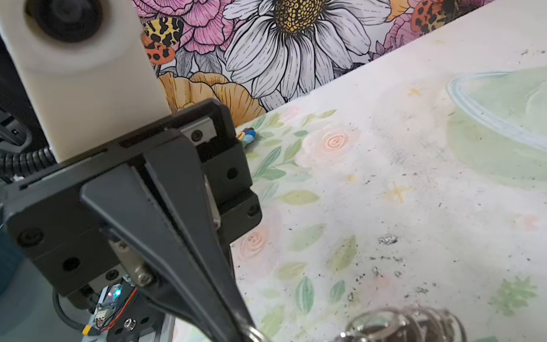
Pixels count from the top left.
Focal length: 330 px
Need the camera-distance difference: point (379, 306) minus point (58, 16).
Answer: 17.4 cm
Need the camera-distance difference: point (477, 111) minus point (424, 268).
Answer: 10.6 cm
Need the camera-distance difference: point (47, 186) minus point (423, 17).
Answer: -48.5 cm
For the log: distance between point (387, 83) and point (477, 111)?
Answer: 15.9 cm
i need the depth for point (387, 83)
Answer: 51.6 cm
